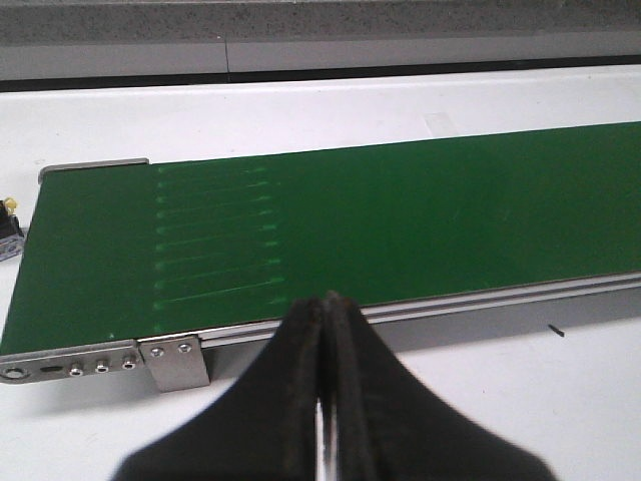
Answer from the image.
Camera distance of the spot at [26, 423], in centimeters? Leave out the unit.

32

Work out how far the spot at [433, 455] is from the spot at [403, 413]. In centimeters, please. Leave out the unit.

1

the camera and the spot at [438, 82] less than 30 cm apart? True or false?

False.

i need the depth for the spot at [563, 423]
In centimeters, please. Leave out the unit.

34

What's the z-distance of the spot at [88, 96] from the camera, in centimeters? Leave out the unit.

54

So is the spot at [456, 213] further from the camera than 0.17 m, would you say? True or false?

True.

